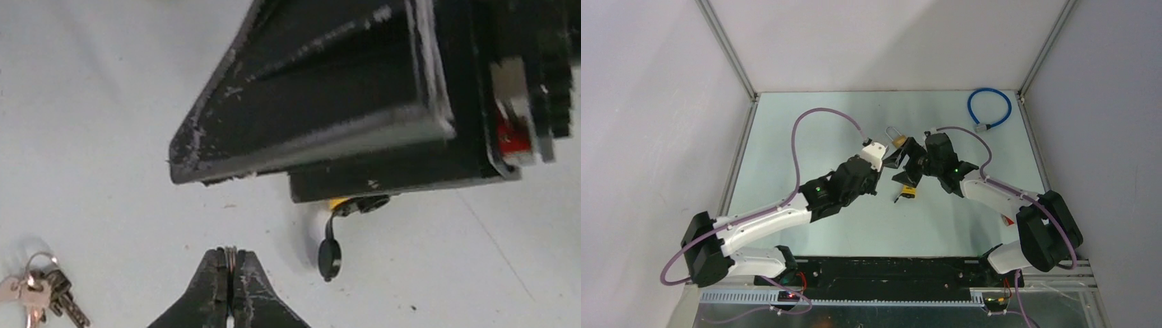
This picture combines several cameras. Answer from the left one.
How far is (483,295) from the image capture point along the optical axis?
0.334 metres

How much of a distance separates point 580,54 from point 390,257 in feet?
0.686

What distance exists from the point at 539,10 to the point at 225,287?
0.089 meters

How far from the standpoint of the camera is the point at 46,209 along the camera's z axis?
32.6 centimetres

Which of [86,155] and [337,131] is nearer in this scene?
[337,131]

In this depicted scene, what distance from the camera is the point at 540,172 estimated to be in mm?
360

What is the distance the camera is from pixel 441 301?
0.331m

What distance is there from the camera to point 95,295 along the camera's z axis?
31.4 centimetres

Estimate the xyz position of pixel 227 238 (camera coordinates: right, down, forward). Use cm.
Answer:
(-3.9, 4.6, 33.1)

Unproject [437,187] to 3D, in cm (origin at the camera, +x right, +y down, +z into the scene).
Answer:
(5.2, 0.9, 20.3)

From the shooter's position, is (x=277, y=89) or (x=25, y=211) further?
(x=25, y=211)

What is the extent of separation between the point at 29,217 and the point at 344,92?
26.5cm

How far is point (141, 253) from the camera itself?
0.323m

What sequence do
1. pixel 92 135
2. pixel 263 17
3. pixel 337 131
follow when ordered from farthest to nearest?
pixel 92 135 → pixel 263 17 → pixel 337 131

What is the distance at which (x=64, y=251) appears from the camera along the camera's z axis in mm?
320

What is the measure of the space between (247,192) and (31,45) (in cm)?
17.6

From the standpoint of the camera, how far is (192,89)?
1.171 ft

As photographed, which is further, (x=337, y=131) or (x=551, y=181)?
(x=551, y=181)

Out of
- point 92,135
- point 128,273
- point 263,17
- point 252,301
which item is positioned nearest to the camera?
point 252,301

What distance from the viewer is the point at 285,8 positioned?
14.3cm

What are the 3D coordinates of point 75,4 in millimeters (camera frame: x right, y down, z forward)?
(-147, -109, 368)

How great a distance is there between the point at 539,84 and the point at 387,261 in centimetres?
22.2
